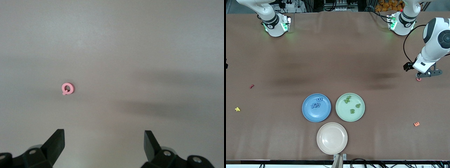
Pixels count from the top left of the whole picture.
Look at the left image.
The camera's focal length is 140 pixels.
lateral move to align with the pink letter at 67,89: 11.4 centimeters to the left
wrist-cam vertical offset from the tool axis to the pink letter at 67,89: 3.3 centimeters up
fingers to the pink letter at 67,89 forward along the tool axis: 21.1 centimeters
